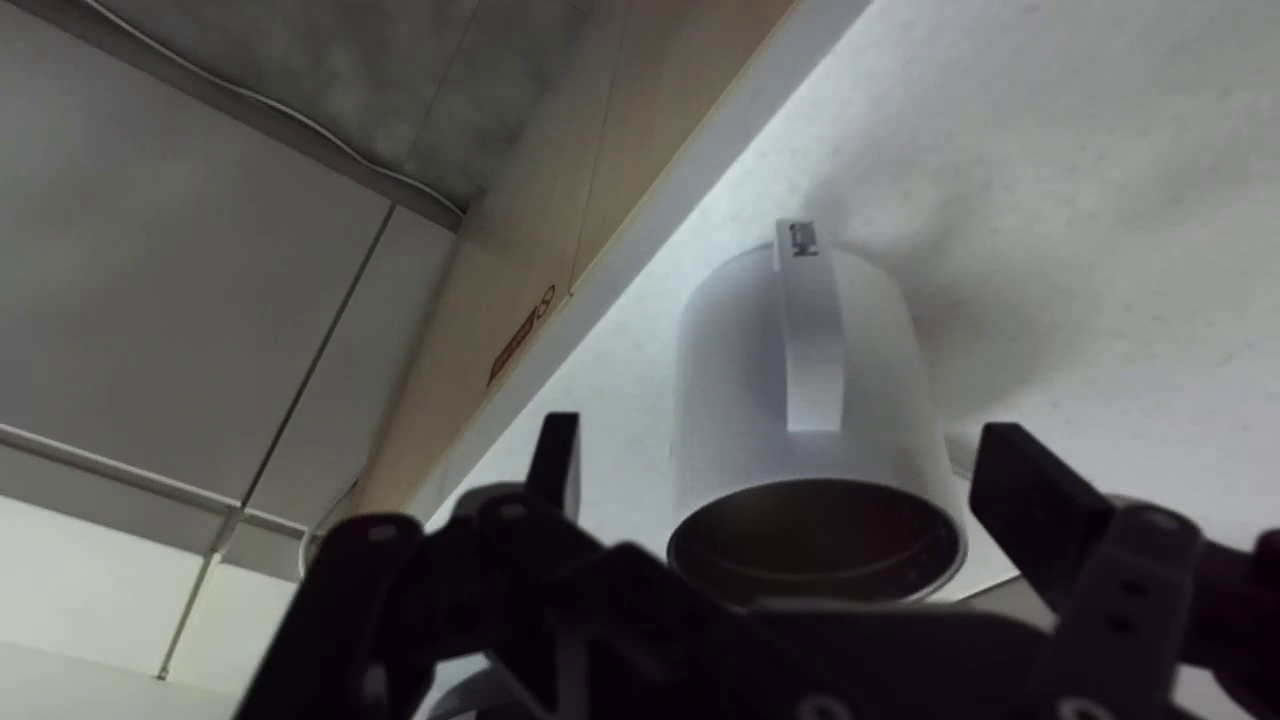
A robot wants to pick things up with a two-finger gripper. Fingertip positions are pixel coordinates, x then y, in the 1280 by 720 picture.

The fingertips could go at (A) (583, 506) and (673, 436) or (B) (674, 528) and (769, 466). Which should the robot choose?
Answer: B

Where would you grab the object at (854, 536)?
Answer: [[646, 447], [954, 407]]

